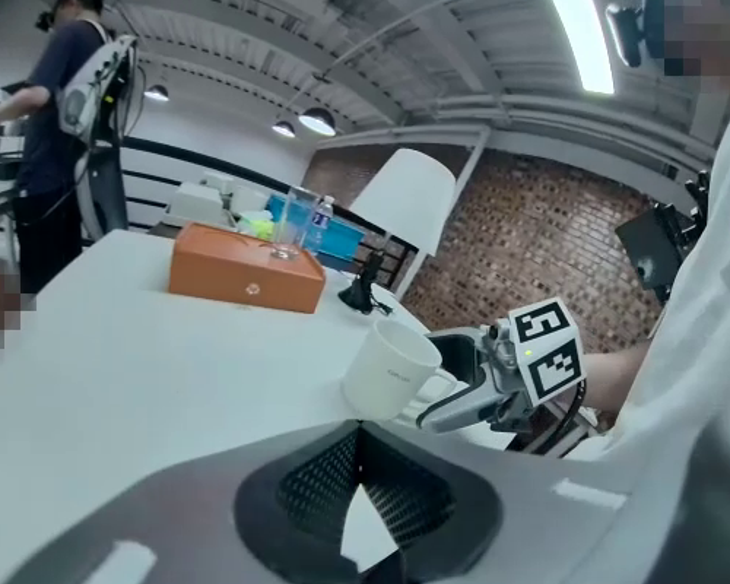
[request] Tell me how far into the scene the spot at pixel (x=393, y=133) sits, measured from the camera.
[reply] 10.9ft
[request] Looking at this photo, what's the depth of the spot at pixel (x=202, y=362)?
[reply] 0.6ft
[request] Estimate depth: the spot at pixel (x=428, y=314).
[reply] 8.0ft
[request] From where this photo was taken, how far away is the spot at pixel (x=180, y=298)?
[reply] 0.9ft
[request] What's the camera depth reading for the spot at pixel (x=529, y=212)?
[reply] 5.8ft
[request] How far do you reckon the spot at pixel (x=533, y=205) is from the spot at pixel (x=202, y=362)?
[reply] 8.2ft
